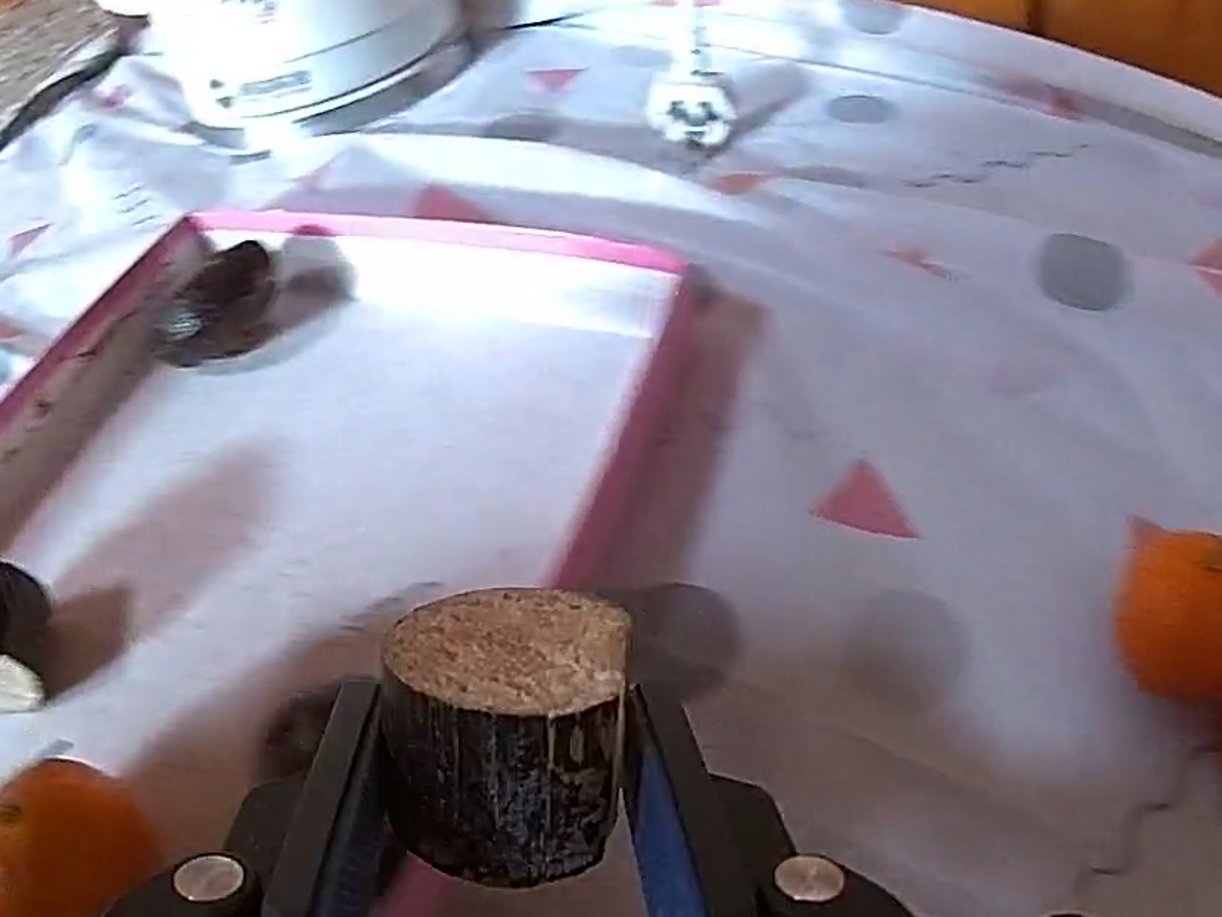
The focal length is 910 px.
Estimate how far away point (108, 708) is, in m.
0.205
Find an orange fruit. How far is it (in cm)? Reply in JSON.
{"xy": [1191, 594], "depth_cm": 15.1}
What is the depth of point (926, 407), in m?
0.232
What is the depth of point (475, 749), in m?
0.100
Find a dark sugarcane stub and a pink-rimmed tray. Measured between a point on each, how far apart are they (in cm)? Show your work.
Dark sugarcane stub: pixel (504, 687), depth ≈ 10.3 cm
Pink-rimmed tray: pixel (447, 415), depth ≈ 25.3 cm
Difference across the image ≈ 4.2 cm
Depth difference = 25.3 - 10.3 = 15.0 cm
Total distance = √(difference across the image² + depth difference²) = √(4.2² + 15.0²) = 15.6 cm
